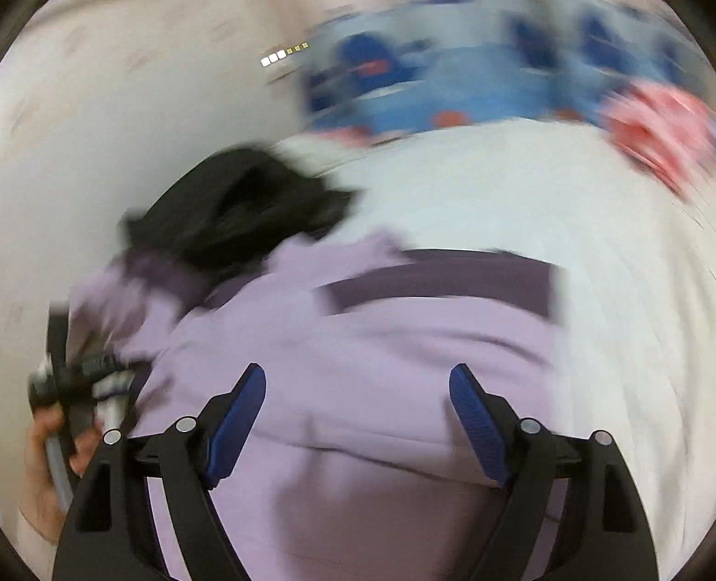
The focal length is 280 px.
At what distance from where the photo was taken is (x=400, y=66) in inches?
25.74

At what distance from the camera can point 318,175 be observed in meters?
0.812

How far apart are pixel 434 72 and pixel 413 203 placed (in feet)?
1.627

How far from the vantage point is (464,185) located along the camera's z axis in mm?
533

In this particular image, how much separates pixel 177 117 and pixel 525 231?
4.058 feet

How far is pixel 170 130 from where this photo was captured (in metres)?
0.799

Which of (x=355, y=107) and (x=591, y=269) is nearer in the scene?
(x=591, y=269)

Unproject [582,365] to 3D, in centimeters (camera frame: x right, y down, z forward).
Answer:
(22.1, 7.3, 20.7)

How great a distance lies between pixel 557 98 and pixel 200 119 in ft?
4.406

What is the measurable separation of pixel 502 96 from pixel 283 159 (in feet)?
2.218

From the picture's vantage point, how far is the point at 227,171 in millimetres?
595

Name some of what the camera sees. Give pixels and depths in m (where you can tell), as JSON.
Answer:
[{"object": "jacket", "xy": [357, 362]}, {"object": "black garment", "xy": [237, 210], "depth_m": 0.562}]

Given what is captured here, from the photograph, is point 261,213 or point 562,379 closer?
point 562,379

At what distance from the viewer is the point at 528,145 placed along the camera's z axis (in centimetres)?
52.5

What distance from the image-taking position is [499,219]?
0.430 meters

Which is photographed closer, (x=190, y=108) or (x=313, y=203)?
(x=313, y=203)

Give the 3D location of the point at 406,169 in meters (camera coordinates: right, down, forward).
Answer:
(0.124, -0.311, 0.672)

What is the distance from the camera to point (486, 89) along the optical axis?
623 millimetres
